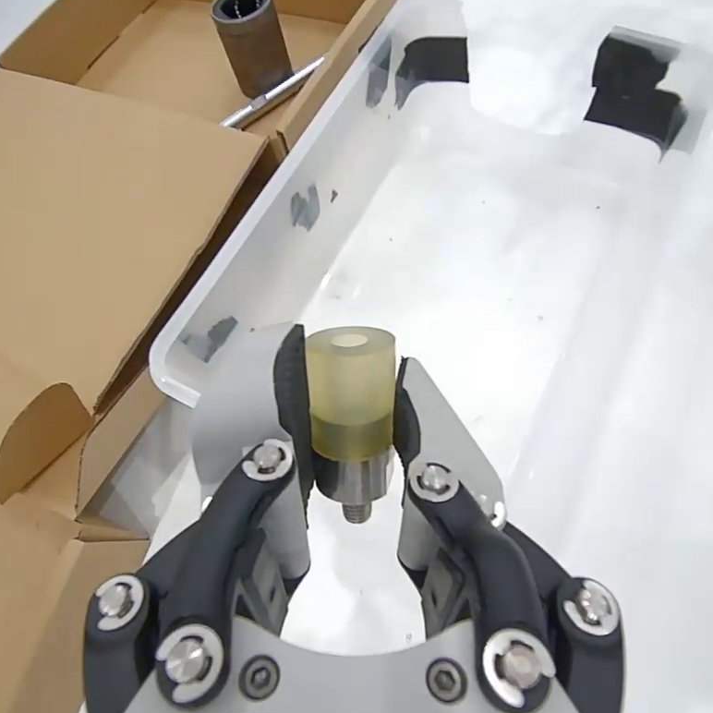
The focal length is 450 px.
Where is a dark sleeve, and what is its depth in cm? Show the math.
Pixel: (250, 35)
Edge pixels: (224, 50), (281, 28)
Apparent span = sqrt((281 - 224)**2 + (50 - 28)**2) = 61 px
True span ~ 5.1 cm
Depth = focal length * true span / apparent span = 450 * 5.1 / 61 = 37.6 cm
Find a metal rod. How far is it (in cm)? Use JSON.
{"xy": [275, 92], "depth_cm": 38.5}
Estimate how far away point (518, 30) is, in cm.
39.0
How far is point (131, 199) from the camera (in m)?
0.300
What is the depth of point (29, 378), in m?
0.267
